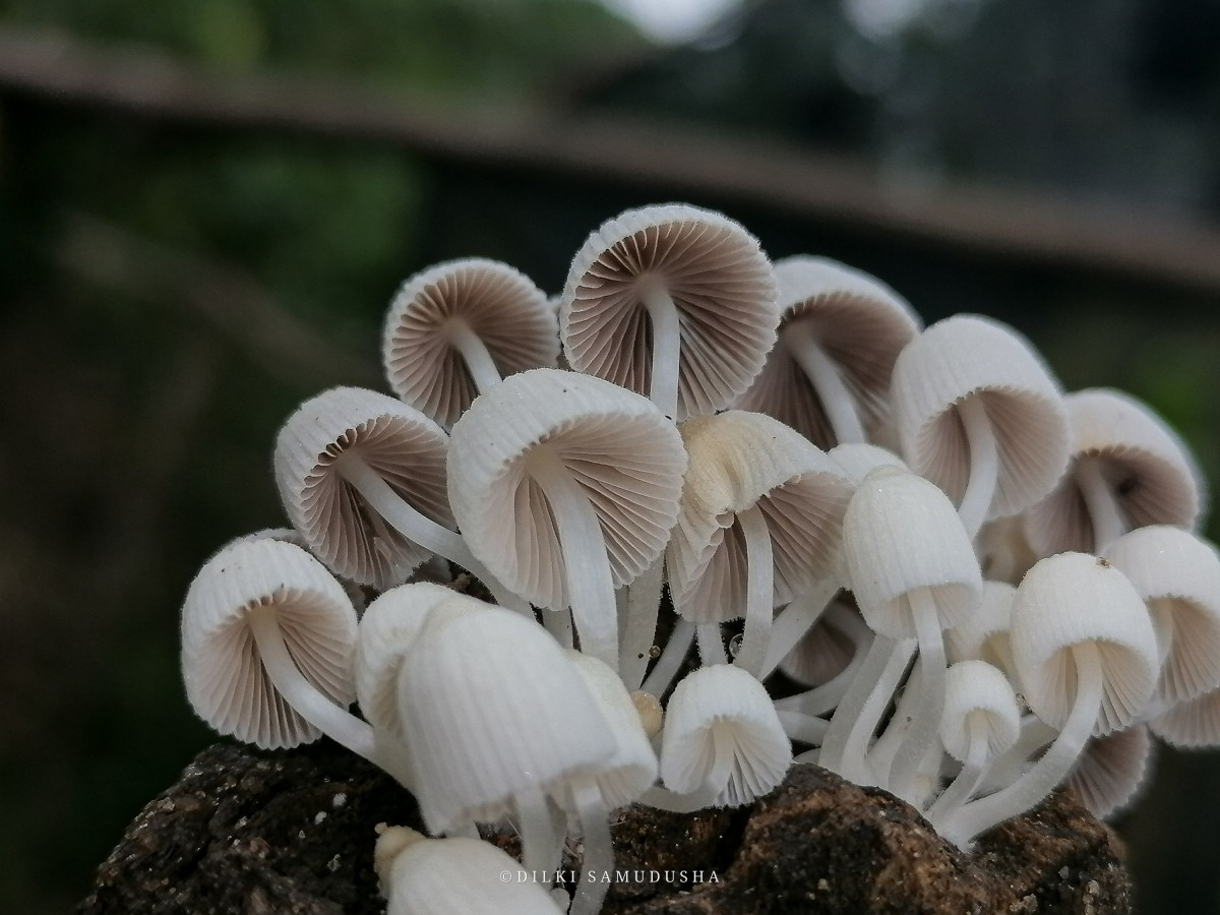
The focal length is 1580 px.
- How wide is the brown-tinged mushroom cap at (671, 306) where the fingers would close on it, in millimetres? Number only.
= 12
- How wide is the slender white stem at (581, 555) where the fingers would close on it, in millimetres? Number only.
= 2
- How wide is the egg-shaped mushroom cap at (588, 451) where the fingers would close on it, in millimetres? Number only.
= 12
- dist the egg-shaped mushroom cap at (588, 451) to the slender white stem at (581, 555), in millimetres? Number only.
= 5
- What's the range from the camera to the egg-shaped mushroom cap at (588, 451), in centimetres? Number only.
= 8.2
